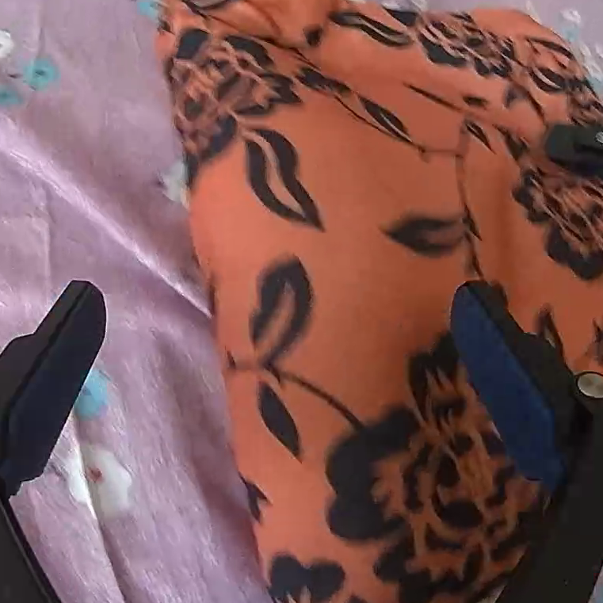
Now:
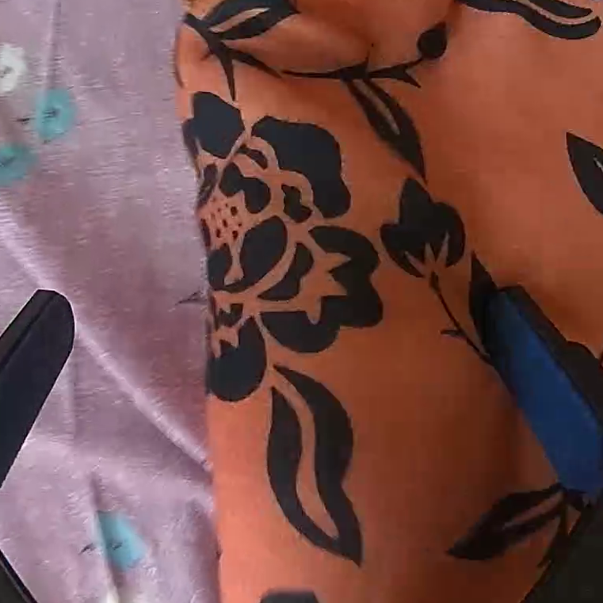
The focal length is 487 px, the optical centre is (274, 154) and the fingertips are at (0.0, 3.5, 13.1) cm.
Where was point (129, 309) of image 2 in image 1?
[106, 185]
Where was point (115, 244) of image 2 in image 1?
[94, 151]
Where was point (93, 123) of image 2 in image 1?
[74, 81]
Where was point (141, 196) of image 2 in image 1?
[114, 124]
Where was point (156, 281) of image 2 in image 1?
[127, 174]
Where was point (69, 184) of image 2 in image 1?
[56, 114]
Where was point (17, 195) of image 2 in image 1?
[12, 117]
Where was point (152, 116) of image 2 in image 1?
[121, 81]
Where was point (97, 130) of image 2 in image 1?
[78, 86]
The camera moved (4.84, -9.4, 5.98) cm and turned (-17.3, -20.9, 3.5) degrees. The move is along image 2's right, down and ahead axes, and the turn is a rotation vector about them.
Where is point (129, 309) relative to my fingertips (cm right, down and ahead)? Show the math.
In image 1: (106, 185)
Lens distortion: significant, but it mostly cancels in the depth
Without the rotation = (106, 185) rotated by (17.3, 20.9, -3.5) degrees = (287, 41)
Shift in y = 41 − 309 = -268 px
Pixels from centre = 41 − 154 = -113 px
Depth = (focal length × move down − pixels from centre × move ahead) ÷ shift = (487 × (-9.4) − (-113) × 5.98) ÷ (-268) = (-4577.8 − (-675.74)) ÷ (-268) = -3902.06 ÷ (-268) = 14.6 cm
Right of the camera ≈ -4.6 cm
Down from the camera ≈ 5.0 cm
Offset = (right, down, depth) − fingertips = (-4.6, 5.0, 14.6) − (0.0, 3.5, 13.1) = (-4.6, 1.5, 1.5) cm
Between the fingers? no
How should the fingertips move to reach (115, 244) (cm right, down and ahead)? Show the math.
In image 1: (94, 151)
Lens distortion: small
Without the rotation = (94, 151) rotated by (17.3, 20.9, -3.5) degrees = (272, 8)
Shift in y = 8 − 244 = -236 px
Pixels from centre = 8 − 154 = -146 px
Depth = (focal length × move down − pixels from centre × move ahead) ÷ shift = (487 × (-9.4) − (-146) × 5.98) ÷ (-236) = (-4577.8 − (-873.08)) ÷ (-236) = -3704.72 ÷ (-236) = 15.7 cm
Right of the camera ≈ -5.4 cm
Down from the camera ≈ 3.0 cm
Offset = (right, down, depth) − fingertips = (-5.4, 3.0, 15.7) − (0.0, 3.5, 13.1) = (-5.4, -0.5, 2.6) cm
Between the fingers? no
